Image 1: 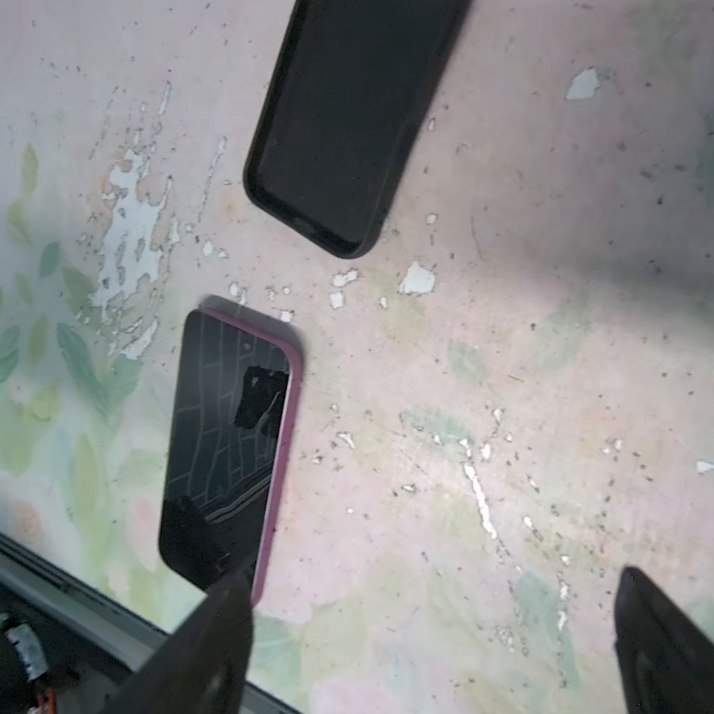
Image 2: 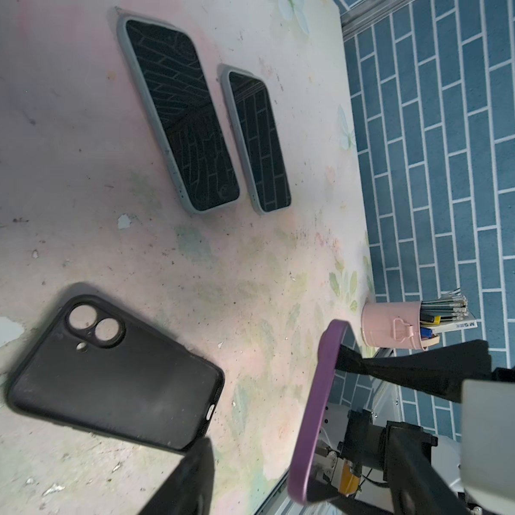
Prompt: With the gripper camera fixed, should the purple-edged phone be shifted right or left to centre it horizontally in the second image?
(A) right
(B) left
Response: B

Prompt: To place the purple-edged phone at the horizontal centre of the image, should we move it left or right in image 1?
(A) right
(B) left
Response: A

